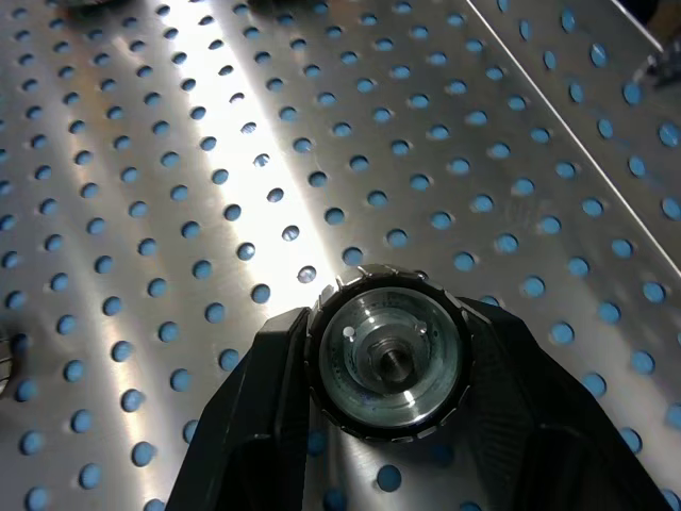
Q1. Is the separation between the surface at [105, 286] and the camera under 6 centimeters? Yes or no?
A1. no

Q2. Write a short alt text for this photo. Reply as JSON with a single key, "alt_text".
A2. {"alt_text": "Black gripper fingers holding a round metal part with a clear face above a shiny perforated metal surface"}

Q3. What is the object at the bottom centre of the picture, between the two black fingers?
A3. It is a round metal part with a ridged rim, a dark ring and a shiny, clear-looking centre.

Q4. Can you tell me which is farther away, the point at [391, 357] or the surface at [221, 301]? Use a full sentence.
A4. Checking the point at [391, 357] against the surface at [221, 301], the farther from the camera turns out to be the surface at [221, 301].

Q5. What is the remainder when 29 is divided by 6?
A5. Five

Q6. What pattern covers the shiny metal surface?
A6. Rows of round holes

